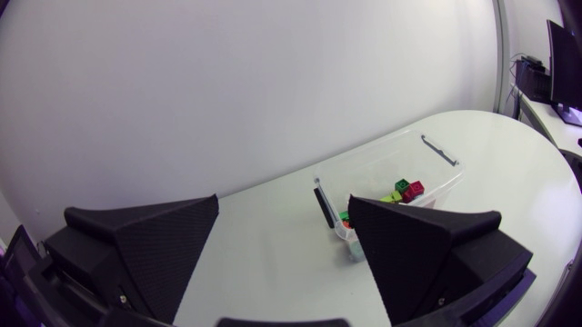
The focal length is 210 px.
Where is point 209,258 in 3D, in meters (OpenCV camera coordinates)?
(-0.206, 0.313, 0.499)

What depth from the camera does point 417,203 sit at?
0.270m

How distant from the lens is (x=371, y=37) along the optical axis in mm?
552

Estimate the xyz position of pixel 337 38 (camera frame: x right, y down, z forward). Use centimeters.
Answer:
(16.5, -32.8, 53.9)

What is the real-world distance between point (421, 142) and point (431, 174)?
0.270 feet

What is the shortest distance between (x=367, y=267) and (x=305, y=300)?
151 millimetres

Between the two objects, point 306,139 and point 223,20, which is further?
point 306,139

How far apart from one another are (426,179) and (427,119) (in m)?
0.454

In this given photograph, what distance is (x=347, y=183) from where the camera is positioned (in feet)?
1.481

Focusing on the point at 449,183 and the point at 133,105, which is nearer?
the point at 449,183

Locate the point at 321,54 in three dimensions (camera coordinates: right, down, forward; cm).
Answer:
(11.5, -27.4, 55.5)

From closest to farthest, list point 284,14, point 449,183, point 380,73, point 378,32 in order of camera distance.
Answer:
point 449,183 < point 284,14 < point 378,32 < point 380,73

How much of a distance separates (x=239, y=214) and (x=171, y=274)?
1.945 ft

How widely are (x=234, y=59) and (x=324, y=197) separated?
0.419 meters

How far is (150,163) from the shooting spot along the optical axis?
23.56 inches

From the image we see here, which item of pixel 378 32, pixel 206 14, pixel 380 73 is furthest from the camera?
pixel 380 73

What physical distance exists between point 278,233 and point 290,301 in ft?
0.638

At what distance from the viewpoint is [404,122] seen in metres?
0.740

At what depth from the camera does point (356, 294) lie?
0.320 m

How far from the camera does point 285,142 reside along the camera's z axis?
0.673 metres

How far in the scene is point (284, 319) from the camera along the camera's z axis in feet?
1.037

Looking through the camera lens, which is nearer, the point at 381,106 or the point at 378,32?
the point at 378,32

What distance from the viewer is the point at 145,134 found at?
0.551 m
